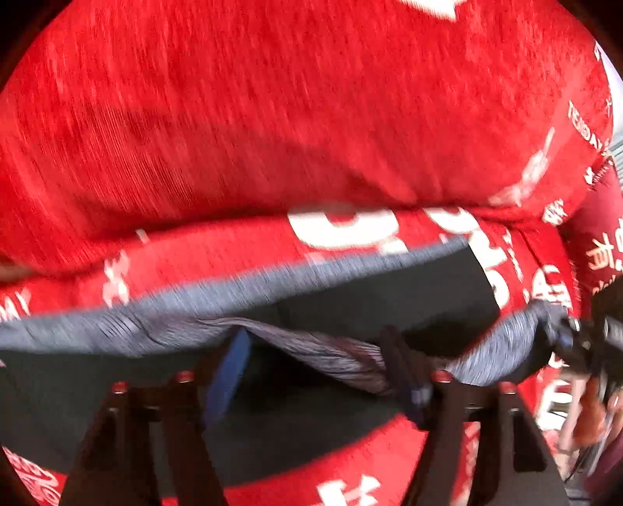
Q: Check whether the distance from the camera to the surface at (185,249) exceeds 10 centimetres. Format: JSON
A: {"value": true}
